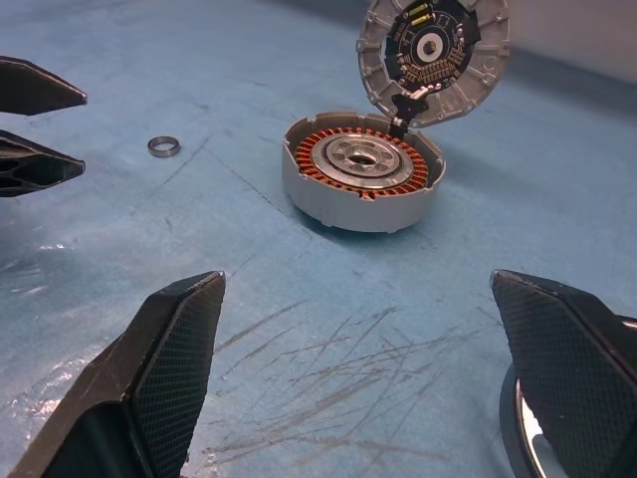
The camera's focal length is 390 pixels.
Q: Please tell me the depth of the spot at pixel (199, 155) as seen from the camera.
Options: 1239 millimeters | 2573 millimeters | 597 millimeters | 287 millimeters
A: 287 millimeters
Q: Would you say the spot at pixel (557, 425) lies more than 54 millimeters from where the camera is?
Options: Yes | No
A: Yes
Q: Tell me if the spot at pixel (477, 87) is nearer to the camera than 160 millimeters.
Options: Yes | No
A: No
Q: Which one is less deep in the scene, the spot at pixel (541, 405) or the spot at pixel (324, 138)?
Options: the spot at pixel (324, 138) | the spot at pixel (541, 405)
A: the spot at pixel (541, 405)
Q: From this vantage point, how far off is the spot at pixel (597, 234)?
Options: 267 millimeters | 1679 millimeters | 909 millimeters | 492 millimeters
A: 267 millimeters
Q: Camera distance of the spot at pixel (340, 268)?
Options: 218 millimeters | 475 millimeters
A: 218 millimeters
Q: what's the real distance the spot at pixel (340, 268) to the spot at pixel (557, 425)
Options: 239 millimeters | 147 millimeters
A: 147 millimeters
